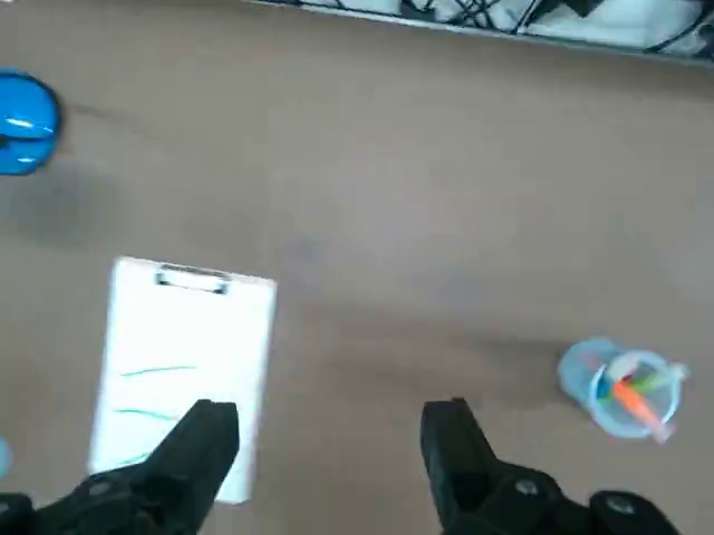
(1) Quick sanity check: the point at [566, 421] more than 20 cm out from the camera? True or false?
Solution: true
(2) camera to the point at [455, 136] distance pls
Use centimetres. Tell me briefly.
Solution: The point at [455, 136] is at a depth of 54.0 cm.
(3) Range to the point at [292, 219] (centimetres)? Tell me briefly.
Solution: In this image, the depth of the point at [292, 219] is roughly 56.1 cm.
